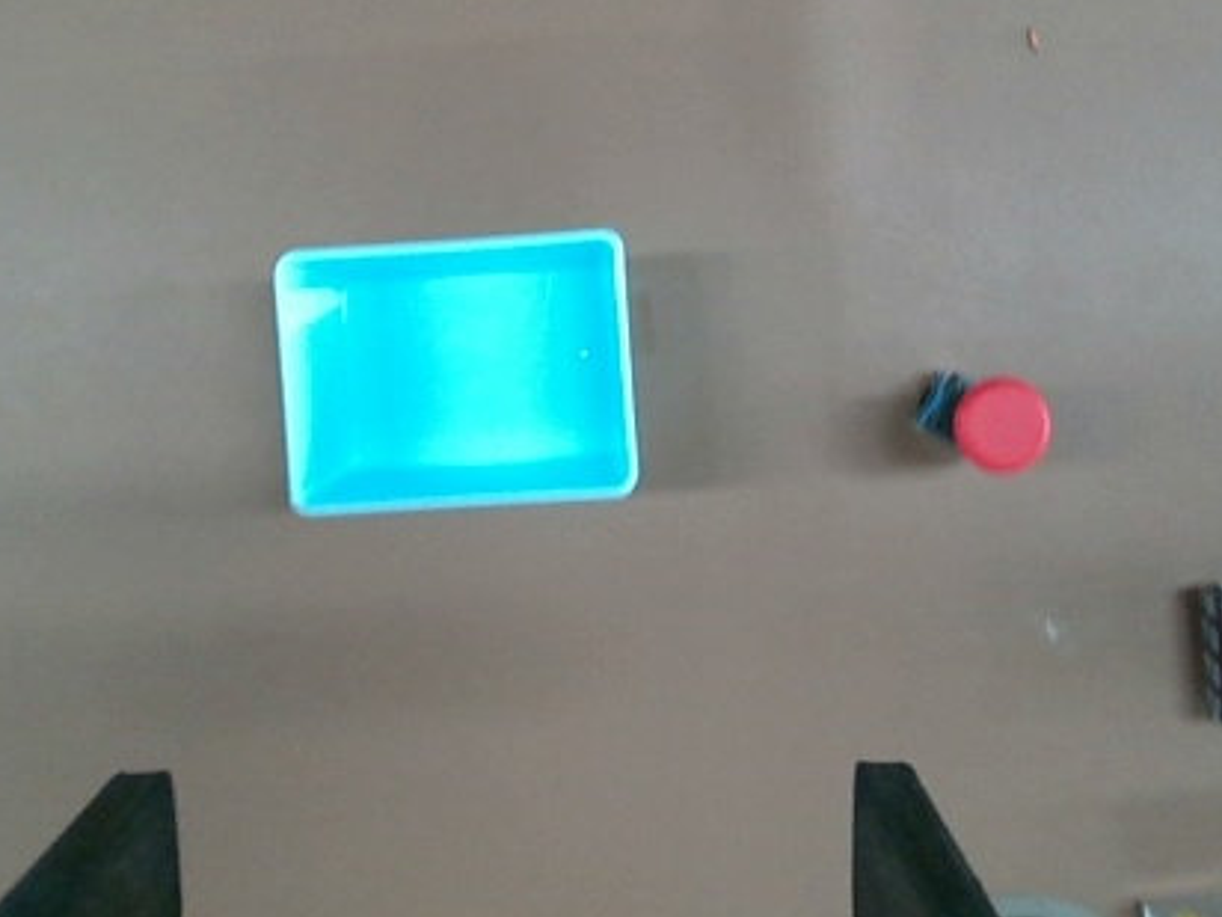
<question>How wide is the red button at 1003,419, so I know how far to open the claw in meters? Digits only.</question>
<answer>0.038</answer>
